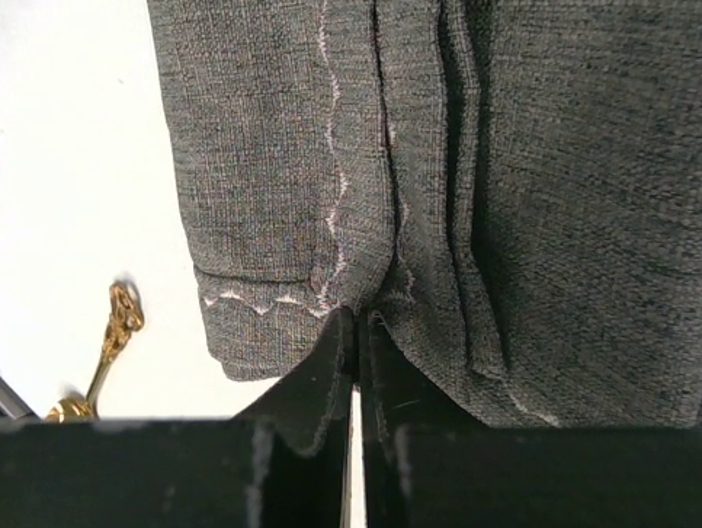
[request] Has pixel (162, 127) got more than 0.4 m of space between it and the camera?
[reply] No.
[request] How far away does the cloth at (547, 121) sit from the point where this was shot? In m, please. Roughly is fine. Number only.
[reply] 0.10
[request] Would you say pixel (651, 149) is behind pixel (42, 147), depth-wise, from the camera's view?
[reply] No.
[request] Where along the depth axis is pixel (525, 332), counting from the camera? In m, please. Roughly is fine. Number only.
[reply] 0.12
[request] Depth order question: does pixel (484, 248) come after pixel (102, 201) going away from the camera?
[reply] No.
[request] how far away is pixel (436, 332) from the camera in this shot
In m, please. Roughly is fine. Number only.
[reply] 0.13
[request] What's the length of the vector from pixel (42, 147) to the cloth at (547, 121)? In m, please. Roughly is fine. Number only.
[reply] 0.25
